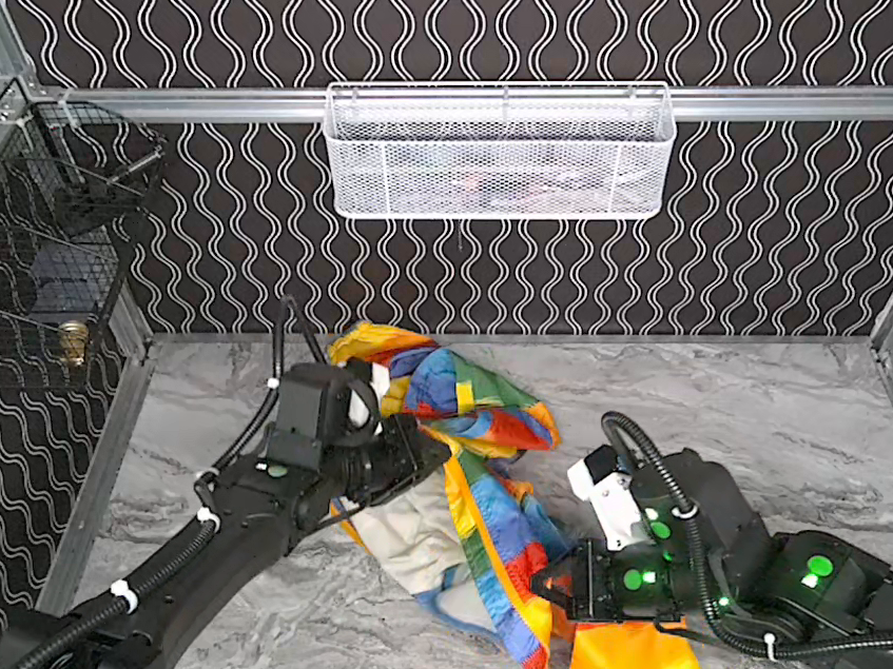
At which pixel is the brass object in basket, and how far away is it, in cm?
(73, 331), 82.4 cm
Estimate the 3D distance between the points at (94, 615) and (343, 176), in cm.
58.5
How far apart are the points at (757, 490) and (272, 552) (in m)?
0.695
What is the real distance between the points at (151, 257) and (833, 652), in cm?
103.2
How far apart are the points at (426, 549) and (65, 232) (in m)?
0.567
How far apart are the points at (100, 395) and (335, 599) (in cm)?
51.6
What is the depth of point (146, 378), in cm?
119.2
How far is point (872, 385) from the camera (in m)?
1.172
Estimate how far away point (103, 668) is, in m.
0.440
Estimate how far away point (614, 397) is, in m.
1.154
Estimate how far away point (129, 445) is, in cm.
110.1
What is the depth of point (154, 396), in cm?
115.3
